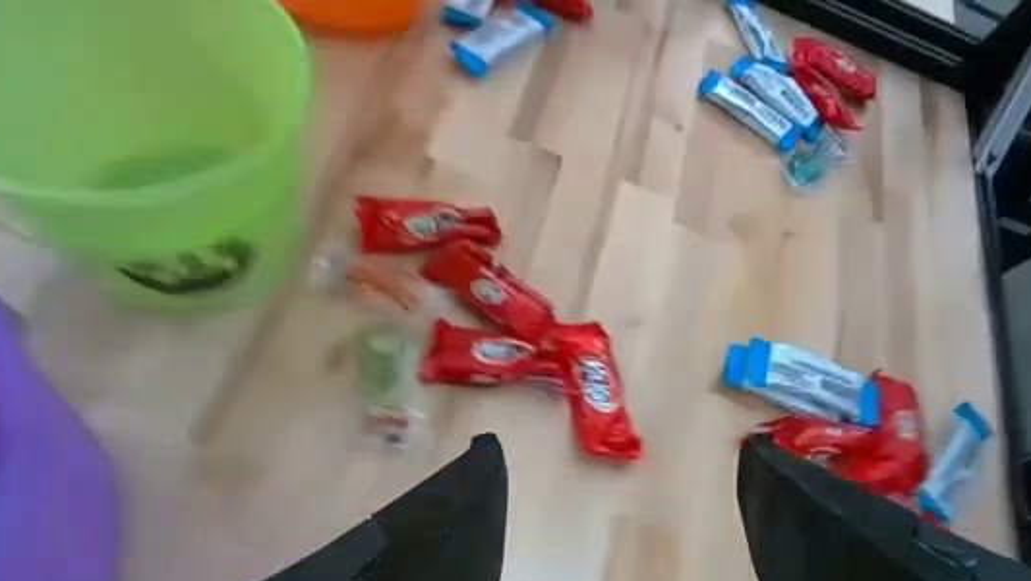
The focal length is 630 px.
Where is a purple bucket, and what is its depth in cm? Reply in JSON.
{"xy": [31, 506], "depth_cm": 17.3}
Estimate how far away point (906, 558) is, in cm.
6.4
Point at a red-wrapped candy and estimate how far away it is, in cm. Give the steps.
Location: (608, 434)
Edges: (574, 327), (616, 458)
Size in the image = √((616 - 574)² + (458 - 327)²) = 138 px
Actual size ≈ 7.9 cm
Distance from the camera = focal length × actual size / size in the image = 630 × 7.9 / 138 = 36.1 cm
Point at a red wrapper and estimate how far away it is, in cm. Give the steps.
Location: (405, 223)
Edges: (360, 223), (496, 223)
Size in the image = 496 - 360 = 136 px
Actual size ≈ 7.9 cm
Distance from the camera = focal length × actual size / size in the image = 630 × 7.9 / 136 = 36.6 cm
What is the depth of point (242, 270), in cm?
31.3
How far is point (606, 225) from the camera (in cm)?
43.0
